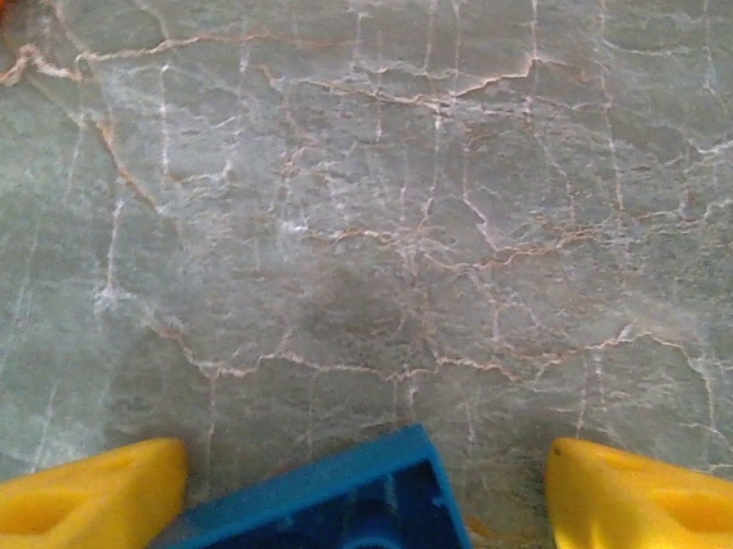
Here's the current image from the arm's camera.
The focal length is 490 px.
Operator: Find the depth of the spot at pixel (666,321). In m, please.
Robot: Approximately 0.097 meters.
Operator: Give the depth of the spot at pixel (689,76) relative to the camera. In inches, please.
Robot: Approximately 4.0 inches.
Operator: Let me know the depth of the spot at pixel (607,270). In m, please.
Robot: Approximately 0.098 meters.
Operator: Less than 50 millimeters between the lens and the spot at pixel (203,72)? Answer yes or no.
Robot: No.
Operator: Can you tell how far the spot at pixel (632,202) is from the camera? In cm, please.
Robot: Approximately 10.0 centimeters.
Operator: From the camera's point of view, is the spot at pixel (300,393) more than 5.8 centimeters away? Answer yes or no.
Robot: Yes.
